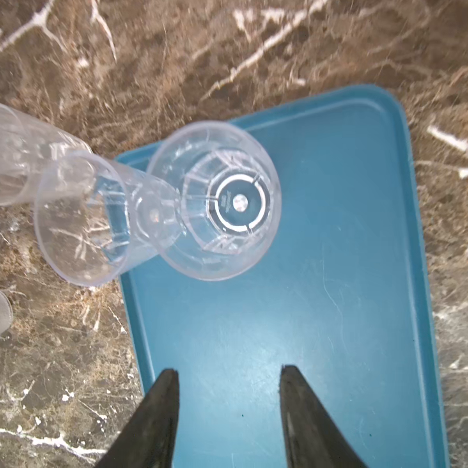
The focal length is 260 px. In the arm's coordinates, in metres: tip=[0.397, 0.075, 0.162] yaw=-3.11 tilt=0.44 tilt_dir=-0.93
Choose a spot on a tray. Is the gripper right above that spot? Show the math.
Tray: at (341, 284)
Spot straight below the gripper: (273, 275)
Offset right in the image ~ 0.057 m
Offset up in the image ~ -0.004 m
Image right, in the arm's axes = (cos(yaw), sin(yaw)) = (cos(-3.11), sin(-3.11)) = (-1.000, -0.032)
Image up, in the arm's axes = (-sin(yaw), cos(yaw)) = (0.032, -1.000)
Move = offset right * image right + offset up * image up = 0.057 * (-1.000, -0.032) + (-0.004) * (0.032, -1.000) = (-0.057, 0.002) m
New position = tip + move = (0.397, 0.075) + (-0.057, 0.002) = (0.340, 0.077) m
Distance to move = sqrt((-0.057)**2 + 0.002**2) = 0.057 m
Lined up (within 0.02 m)? 0.057 >= 0.02, so no
